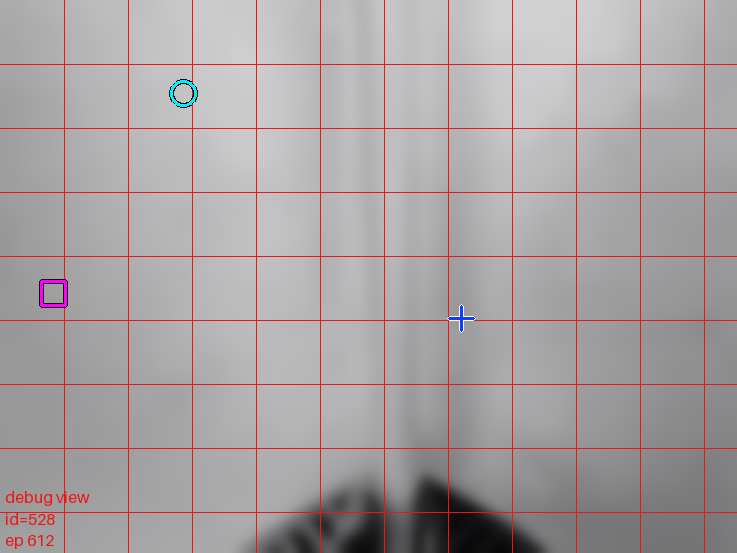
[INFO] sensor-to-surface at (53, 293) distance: 13.7 cm
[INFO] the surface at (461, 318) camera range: 13.3 cm
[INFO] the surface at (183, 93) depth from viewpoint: 11.9 cm
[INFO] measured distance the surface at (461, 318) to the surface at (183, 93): 5.0 cm
